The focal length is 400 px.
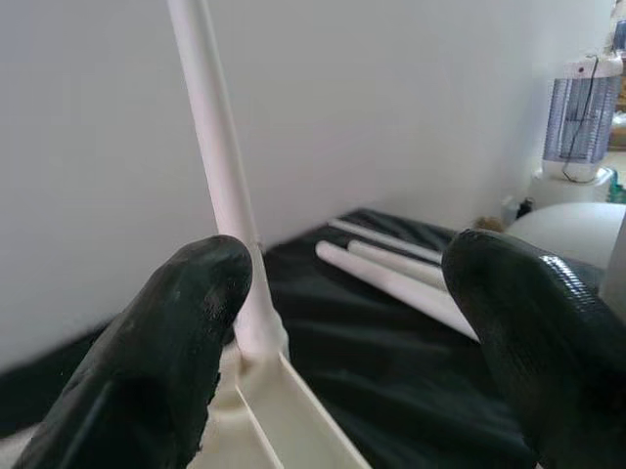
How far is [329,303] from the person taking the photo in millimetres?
483

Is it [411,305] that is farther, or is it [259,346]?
[411,305]

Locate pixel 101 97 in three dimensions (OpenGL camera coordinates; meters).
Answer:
(-0.229, 0.149, -0.419)

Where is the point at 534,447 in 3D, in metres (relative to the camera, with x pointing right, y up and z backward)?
(0.039, -0.038, -0.070)

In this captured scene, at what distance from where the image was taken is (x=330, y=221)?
0.713 m

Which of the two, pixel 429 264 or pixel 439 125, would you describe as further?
pixel 439 125

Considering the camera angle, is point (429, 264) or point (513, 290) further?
point (429, 264)

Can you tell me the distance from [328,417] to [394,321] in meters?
0.163

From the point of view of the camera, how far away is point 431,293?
0.450m

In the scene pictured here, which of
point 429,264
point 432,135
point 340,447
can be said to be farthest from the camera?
point 432,135

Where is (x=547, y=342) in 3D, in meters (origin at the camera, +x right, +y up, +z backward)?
(0.038, -0.018, -0.065)

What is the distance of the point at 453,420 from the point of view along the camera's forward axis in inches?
12.54

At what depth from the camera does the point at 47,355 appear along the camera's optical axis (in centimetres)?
43.6

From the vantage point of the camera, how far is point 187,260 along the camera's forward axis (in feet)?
0.257

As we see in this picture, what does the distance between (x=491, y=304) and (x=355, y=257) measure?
1.531 feet

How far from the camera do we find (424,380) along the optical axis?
358 millimetres

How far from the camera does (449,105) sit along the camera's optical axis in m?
0.834

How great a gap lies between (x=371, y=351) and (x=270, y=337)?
0.127 m

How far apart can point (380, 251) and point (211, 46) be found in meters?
0.364

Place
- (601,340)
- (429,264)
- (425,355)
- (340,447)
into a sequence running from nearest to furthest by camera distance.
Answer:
1. (601,340)
2. (340,447)
3. (425,355)
4. (429,264)

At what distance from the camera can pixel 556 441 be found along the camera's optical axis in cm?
6.5

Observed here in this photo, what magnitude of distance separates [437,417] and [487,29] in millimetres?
851

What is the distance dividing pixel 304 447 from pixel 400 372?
125 mm
